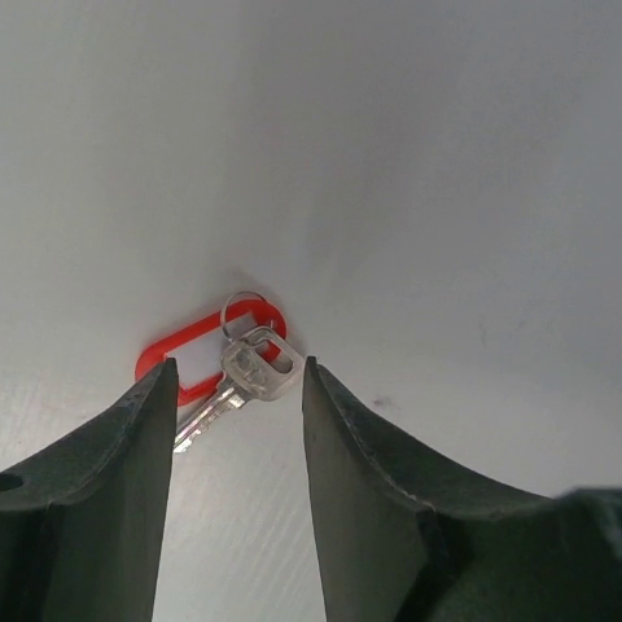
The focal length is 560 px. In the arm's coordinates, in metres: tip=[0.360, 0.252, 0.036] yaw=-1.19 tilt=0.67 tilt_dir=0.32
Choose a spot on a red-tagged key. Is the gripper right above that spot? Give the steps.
Red-tagged key: pixel (253, 310)
Going straight down, the gripper lands at: (235, 349)
Offset right in the image ≈ 0.006 m
Offset up in the image ≈ 0.012 m
Image right, in the arm's axes = (cos(yaw), sin(yaw)) = (cos(-1.19), sin(-1.19)) = (0.372, -0.928)
Image up, in the arm's axes = (-sin(yaw), cos(yaw)) = (0.928, 0.372)
Move = offset right × image right + offset up × image up = 0.006 × (0.372, -0.928) + 0.012 × (0.928, 0.372) = (0.013, -0.001) m
Target = tip + move = (0.360, 0.252) + (0.013, -0.001) = (0.373, 0.251) m
Distance to move = √(0.013² + (-0.001)²) = 0.013 m
Lined up (within 0.02 m)? 0.013 < 0.02, so yes
